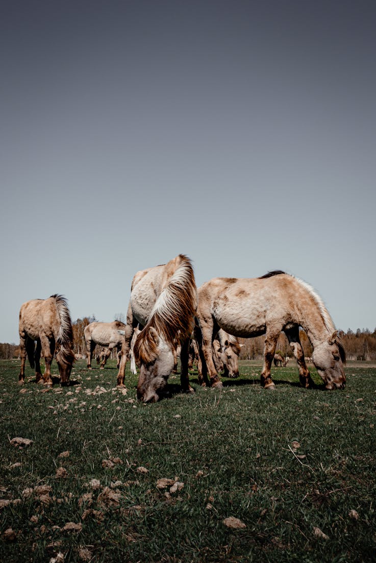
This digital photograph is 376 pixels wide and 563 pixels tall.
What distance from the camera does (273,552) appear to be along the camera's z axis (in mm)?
1972

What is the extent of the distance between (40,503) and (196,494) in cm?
131

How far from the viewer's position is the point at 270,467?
10.4 feet

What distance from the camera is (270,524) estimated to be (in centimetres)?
225

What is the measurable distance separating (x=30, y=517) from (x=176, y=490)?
3.85 ft

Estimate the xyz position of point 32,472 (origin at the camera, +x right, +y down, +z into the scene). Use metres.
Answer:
(-1.60, 1.98, 3.18)

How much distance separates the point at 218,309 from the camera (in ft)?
34.0

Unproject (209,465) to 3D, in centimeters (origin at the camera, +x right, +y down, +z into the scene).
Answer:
(23, 196, 328)

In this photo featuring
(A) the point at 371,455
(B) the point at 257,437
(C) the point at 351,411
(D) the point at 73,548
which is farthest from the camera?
(C) the point at 351,411

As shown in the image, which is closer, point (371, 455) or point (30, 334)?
point (371, 455)

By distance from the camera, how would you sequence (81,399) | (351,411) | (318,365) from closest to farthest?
1. (351,411)
2. (81,399)
3. (318,365)

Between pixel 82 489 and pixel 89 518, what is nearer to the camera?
pixel 89 518

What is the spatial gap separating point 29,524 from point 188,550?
4.02 ft

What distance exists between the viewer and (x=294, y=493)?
2.68m

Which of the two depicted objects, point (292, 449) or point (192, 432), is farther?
point (192, 432)

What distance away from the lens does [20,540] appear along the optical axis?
2172 millimetres

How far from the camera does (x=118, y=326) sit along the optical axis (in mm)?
25530

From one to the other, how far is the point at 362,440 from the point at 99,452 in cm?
324

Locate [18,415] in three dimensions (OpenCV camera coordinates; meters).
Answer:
(-3.14, 2.50, 5.73)

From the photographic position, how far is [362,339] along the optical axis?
47.5 metres

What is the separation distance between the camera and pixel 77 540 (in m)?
2.13

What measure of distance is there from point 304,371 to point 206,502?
789cm

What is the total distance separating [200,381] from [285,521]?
28.7 feet
